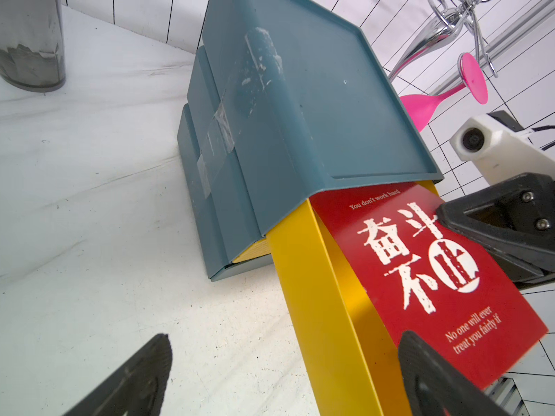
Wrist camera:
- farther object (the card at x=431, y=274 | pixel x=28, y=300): pixel x=28, y=300
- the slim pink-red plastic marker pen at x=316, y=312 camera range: no slim pink-red plastic marker pen in view
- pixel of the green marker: not visible
